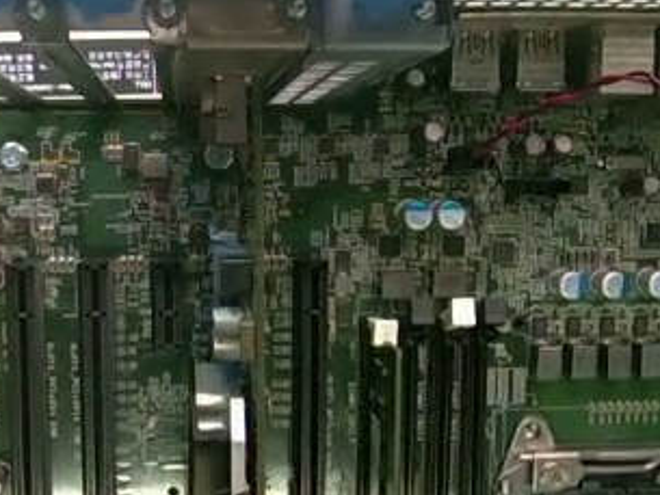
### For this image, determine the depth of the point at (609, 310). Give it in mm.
264 mm from the camera.

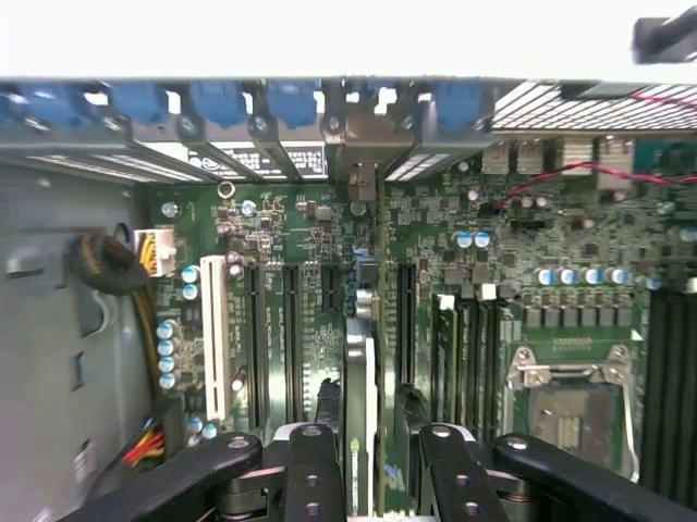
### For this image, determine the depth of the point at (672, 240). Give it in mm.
237 mm from the camera.

